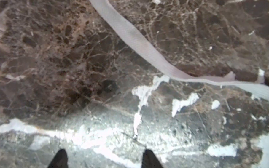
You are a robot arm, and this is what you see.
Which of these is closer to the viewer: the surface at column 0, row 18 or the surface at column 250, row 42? The nearer to the camera, of the surface at column 0, row 18 and the surface at column 250, row 42, is the surface at column 0, row 18.
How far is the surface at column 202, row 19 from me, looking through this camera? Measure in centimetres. The distance between the lens and the surface at column 202, row 19 is 12.9 centimeters.
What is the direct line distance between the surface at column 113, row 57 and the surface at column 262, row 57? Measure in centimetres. The straight-line distance between the surface at column 113, row 57 and the surface at column 262, row 57 is 10.4 centimeters.
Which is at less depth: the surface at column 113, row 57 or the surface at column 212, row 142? For the surface at column 113, row 57 versus the surface at column 212, row 142, closer to the camera is the surface at column 113, row 57.
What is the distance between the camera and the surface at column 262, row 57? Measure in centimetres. Looking through the camera, the surface at column 262, row 57 is about 15.0 centimeters away.
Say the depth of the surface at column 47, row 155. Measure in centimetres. The surface at column 47, row 155 is at a depth of 12.6 centimeters.
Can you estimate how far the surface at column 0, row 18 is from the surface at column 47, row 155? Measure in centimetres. The straight-line distance between the surface at column 47, row 155 and the surface at column 0, row 18 is 8.2 centimeters.
